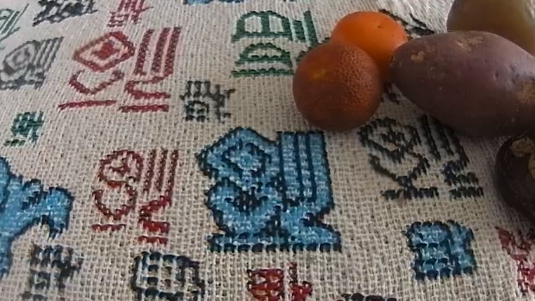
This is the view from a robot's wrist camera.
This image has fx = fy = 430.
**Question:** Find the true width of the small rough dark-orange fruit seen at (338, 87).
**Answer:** 0.031 m.

